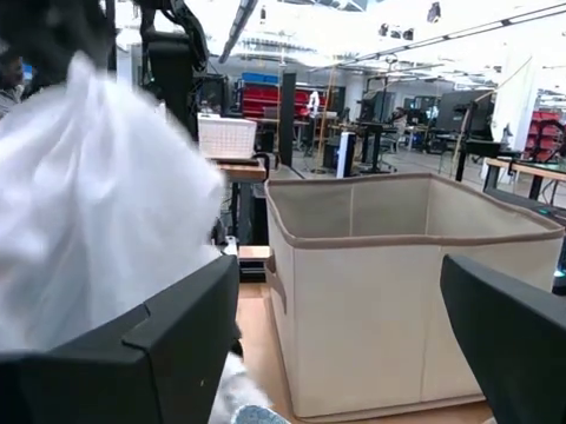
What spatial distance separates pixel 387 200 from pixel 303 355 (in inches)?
13.17

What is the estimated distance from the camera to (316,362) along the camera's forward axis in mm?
396

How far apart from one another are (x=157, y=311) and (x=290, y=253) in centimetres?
29.8

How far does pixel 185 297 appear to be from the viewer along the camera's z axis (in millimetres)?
78

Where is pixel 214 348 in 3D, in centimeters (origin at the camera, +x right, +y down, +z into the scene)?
(-1.5, 3.1, 8.7)

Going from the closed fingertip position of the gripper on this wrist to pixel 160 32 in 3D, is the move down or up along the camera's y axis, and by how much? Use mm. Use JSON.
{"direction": "up", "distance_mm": 274}

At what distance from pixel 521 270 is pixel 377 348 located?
0.556 feet

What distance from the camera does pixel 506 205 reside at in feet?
1.525

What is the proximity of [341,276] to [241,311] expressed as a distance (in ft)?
0.993

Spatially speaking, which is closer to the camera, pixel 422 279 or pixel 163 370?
pixel 163 370

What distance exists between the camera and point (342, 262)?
36.2 cm

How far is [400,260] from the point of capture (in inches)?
14.26

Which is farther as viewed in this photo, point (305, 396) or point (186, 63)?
point (186, 63)

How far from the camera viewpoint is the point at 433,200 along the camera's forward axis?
637mm

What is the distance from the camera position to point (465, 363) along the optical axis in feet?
1.339

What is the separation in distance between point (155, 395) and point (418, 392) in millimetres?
429

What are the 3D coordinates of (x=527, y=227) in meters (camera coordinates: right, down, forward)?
(0.282, 0.019, 0.421)

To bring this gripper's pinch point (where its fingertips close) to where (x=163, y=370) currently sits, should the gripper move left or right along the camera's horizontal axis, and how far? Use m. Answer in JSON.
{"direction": "left", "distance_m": 0.037}

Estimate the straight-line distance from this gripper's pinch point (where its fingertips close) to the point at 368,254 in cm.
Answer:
26.0

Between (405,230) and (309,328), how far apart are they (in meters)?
0.339

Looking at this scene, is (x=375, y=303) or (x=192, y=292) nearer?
(x=192, y=292)

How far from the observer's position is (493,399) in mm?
80

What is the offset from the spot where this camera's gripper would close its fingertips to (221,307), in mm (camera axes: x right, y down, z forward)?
(-32, 5, -17)

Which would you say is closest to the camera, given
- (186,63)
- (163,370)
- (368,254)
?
(163,370)

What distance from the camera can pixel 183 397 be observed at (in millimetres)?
72

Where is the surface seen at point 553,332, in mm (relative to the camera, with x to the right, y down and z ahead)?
(46, 21, 61)

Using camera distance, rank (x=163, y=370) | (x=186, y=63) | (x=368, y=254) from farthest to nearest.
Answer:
(x=186, y=63), (x=368, y=254), (x=163, y=370)
